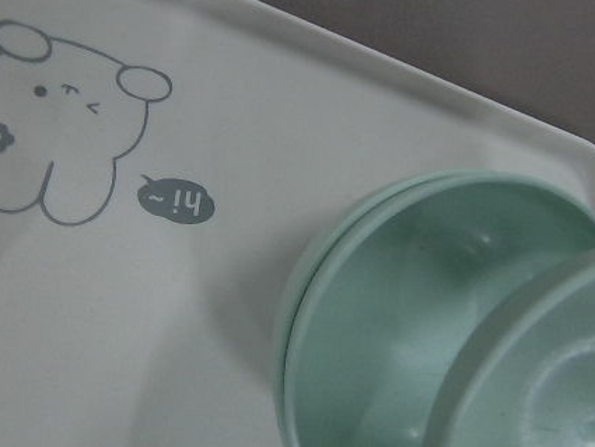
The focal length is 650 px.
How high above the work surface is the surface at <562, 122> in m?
about 0.000 m
